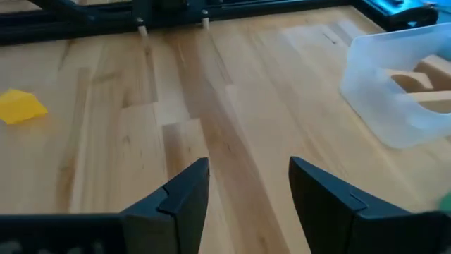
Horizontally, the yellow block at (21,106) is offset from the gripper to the left.
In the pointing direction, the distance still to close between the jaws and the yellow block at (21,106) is 0.15 m.
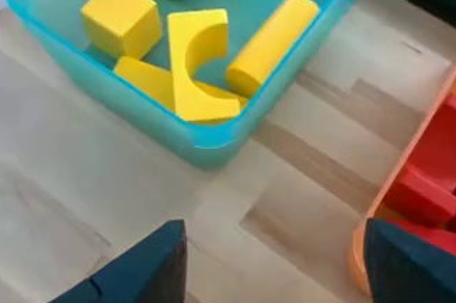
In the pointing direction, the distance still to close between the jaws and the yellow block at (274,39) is 0.15 m.
